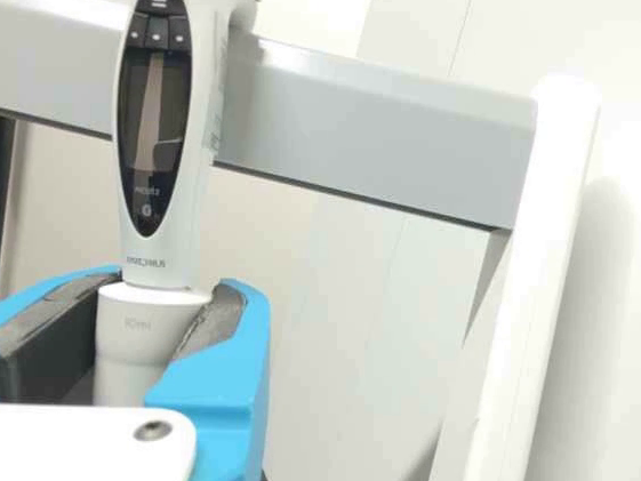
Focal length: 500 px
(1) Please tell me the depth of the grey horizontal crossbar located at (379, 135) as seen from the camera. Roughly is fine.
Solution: ~19 centimetres
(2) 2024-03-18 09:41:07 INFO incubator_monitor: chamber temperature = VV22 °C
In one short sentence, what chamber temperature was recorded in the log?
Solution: The recorded chamber temperature was VV22 °C.
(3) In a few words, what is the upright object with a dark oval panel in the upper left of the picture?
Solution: An electronic pipette
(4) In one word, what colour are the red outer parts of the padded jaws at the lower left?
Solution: Blue
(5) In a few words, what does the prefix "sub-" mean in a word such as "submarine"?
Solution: Under or below
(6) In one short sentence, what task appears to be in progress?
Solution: A gripper appears to be holding a handheld pipette in front of a stand.
